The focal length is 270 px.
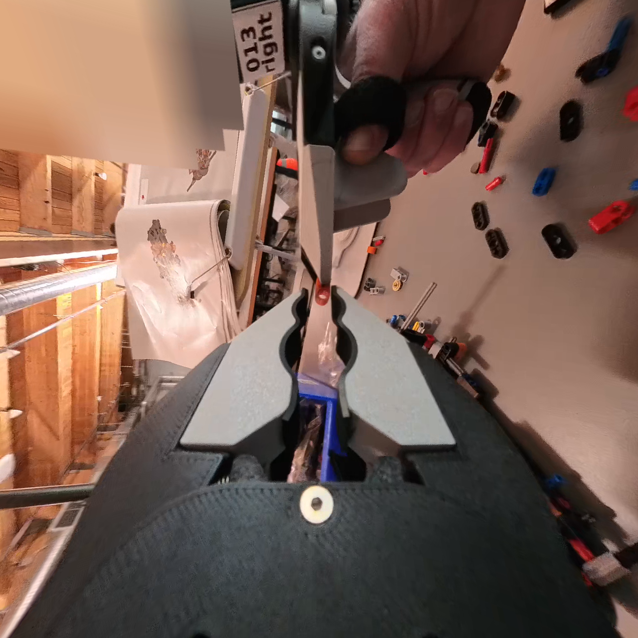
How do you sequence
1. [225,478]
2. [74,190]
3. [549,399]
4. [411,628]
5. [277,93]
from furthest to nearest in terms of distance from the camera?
[74,190] → [277,93] → [549,399] → [225,478] → [411,628]

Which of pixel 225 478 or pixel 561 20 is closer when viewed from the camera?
pixel 225 478

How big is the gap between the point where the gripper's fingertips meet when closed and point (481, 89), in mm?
149

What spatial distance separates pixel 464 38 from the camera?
14.0 centimetres

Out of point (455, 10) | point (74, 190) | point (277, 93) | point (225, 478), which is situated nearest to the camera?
point (225, 478)

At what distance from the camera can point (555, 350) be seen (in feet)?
0.498

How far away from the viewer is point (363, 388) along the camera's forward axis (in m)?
0.077

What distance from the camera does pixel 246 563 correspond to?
4.2 centimetres

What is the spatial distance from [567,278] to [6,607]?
20.290 ft

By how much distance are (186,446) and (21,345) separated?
5.331 meters

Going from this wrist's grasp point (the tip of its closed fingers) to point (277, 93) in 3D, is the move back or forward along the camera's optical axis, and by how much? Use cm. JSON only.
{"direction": "forward", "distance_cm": 35.5}

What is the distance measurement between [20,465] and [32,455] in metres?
0.197

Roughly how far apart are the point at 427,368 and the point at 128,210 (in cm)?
44.6

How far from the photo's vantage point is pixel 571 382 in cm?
14.3

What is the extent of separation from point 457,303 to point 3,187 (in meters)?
4.975

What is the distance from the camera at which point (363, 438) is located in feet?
0.224

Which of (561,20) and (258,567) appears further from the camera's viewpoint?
(561,20)

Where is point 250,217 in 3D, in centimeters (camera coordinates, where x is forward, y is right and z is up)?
(32.4, -8.4, 12.3)

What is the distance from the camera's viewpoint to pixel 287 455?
1.049 feet

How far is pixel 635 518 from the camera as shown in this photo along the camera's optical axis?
117mm

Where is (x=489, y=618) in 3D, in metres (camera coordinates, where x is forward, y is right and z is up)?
(0.037, 0.024, -0.042)

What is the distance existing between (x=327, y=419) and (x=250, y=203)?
268 millimetres

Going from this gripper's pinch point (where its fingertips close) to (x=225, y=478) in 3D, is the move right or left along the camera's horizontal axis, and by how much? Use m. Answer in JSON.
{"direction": "left", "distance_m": 0.021}

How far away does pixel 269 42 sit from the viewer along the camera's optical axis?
0.166 metres

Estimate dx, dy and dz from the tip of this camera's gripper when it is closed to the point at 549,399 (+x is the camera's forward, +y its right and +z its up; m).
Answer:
(0.000, 0.131, -0.061)

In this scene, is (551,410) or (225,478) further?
(551,410)

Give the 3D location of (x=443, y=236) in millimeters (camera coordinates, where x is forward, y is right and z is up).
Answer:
(240, 112, 74)
